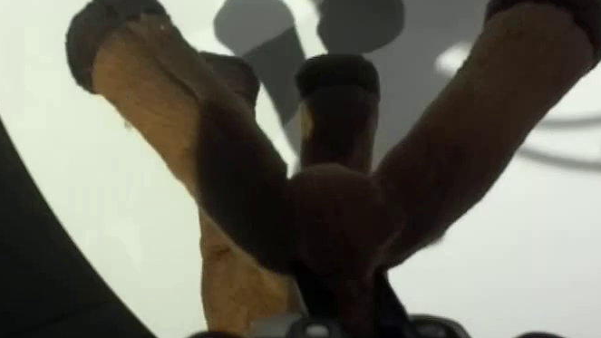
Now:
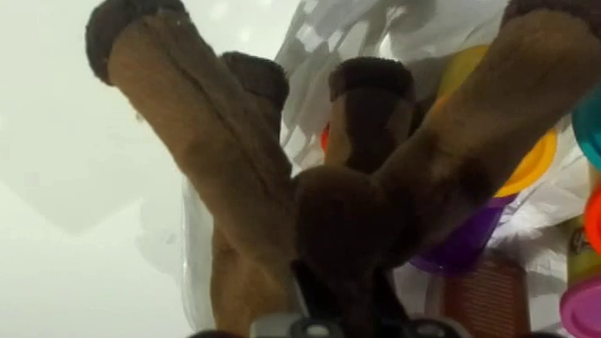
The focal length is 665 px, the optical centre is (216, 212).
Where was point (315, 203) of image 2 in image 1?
moved
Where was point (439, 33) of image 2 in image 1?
out of view
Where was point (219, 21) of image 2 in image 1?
out of view
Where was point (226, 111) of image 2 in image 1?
moved
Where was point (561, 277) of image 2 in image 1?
out of view
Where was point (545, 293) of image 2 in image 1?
out of view
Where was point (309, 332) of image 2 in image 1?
on the gripper
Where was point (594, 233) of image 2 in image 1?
out of view
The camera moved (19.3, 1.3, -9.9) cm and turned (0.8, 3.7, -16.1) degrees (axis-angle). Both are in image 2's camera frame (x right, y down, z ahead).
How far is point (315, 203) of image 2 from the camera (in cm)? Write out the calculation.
In image 1: it moved, so can't triangulate
Depth ≈ 15.1 cm
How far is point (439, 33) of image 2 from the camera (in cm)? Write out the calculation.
In image 1: out of view, so can't triangulate
Depth ≈ 29.4 cm
